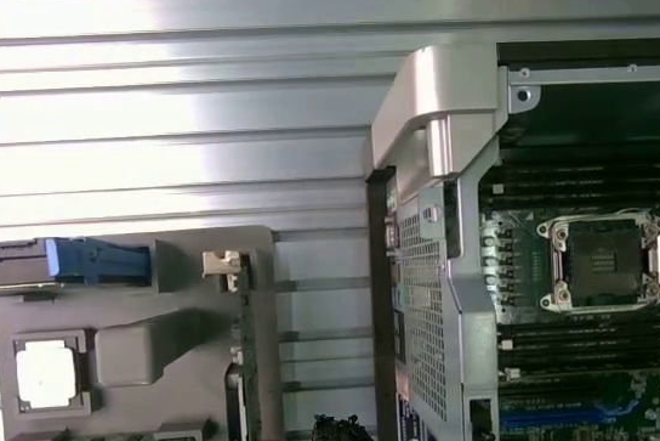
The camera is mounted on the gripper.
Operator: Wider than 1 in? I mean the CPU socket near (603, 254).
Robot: Yes.
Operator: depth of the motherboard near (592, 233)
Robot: It's 14 in away.
